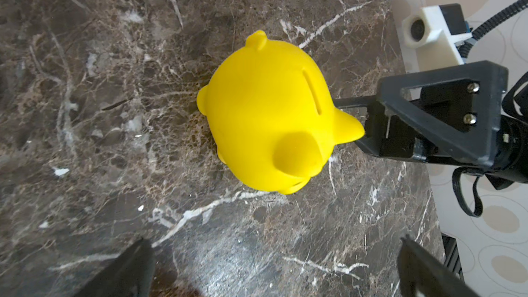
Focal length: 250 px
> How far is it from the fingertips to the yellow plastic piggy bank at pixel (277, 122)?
The gap is 8.0 centimeters.
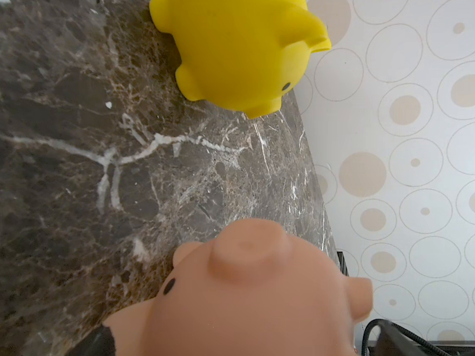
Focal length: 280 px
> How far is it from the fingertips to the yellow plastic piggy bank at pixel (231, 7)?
The gap is 17.6 centimeters.
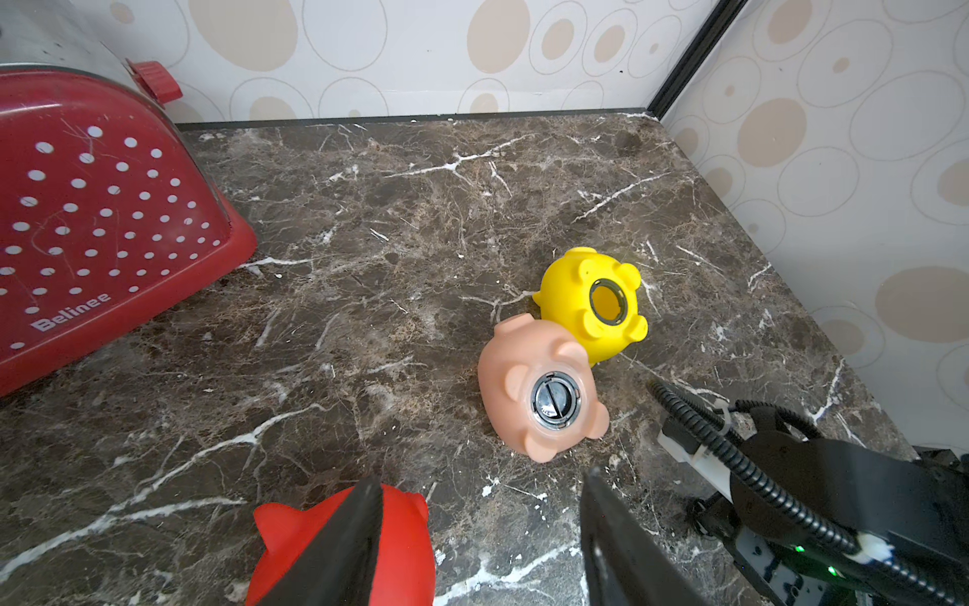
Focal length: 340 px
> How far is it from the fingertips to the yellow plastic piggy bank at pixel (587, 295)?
The gap is 26.8 centimeters.
